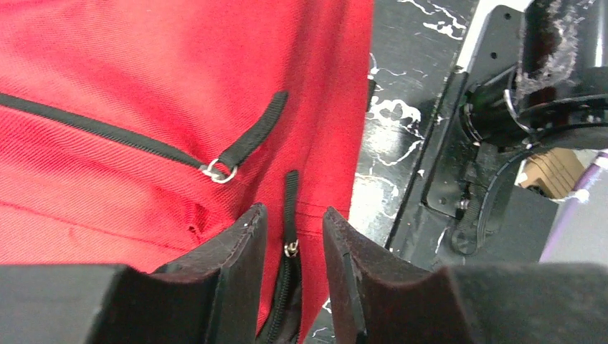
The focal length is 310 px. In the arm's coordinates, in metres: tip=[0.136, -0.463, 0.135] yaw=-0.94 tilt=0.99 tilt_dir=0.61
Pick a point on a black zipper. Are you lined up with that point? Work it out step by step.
Black zipper: pixel (239, 150)
Where the gripper would land if lowered vertically: (292, 211)
Error right in the picture ≈ -0.024 m
Error up in the picture ≈ 0.028 m
Picture right, in the arm's axes = (cos(yaw), sin(yaw)) = (cos(-0.94), sin(-0.94)) = (0.590, -0.808)
Picture up, in the arm's axes = (-sin(yaw), cos(yaw)) = (0.808, 0.590)
Move = error right × picture right + error up × picture up = -0.024 × (0.590, -0.808) + 0.028 × (0.808, 0.590) = (0.008, 0.036) m
Goal = tip + move = (0.136, -0.463) + (0.008, 0.036) = (0.144, -0.427) m
Length of the move = √(0.008² + 0.036²) = 0.037 m
Lined up (within 0.02 m)? 0.037 ≥ 0.02, so no
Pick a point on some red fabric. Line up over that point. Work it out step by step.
Red fabric: pixel (170, 68)
Where the gripper would land if lowered vertically: (292, 211)
Error right in the picture ≈ -0.062 m
Error up in the picture ≈ 0.071 m
Picture right, in the arm's axes = (cos(yaw), sin(yaw)) = (cos(-0.94), sin(-0.94)) = (0.590, -0.808)
Picture up, in the arm's axes = (-sin(yaw), cos(yaw)) = (0.808, 0.590)
Move = error right × picture right + error up × picture up = -0.062 × (0.590, -0.808) + 0.071 × (0.808, 0.590) = (0.021, 0.092) m
Goal = tip + move = (0.136, -0.463) + (0.021, 0.092) = (0.157, -0.371) m
Length of the move = √(0.021² + 0.092²) = 0.094 m
Lined up before moving (within 0.02 m)? 0.094 ≥ 0.02, so no
